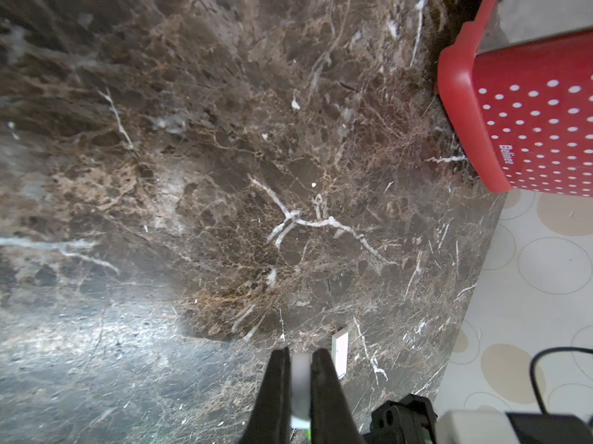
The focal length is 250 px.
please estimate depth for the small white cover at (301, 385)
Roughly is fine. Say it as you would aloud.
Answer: Eight centimetres.
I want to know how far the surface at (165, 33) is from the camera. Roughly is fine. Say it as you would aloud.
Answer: Twelve centimetres.
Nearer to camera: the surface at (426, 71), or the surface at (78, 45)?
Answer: The surface at (78, 45).
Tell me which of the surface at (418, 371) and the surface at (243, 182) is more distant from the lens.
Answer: The surface at (418, 371).
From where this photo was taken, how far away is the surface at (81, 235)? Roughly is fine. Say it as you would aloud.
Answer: Twelve centimetres.
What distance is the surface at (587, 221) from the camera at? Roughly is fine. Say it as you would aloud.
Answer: Forty-six centimetres.
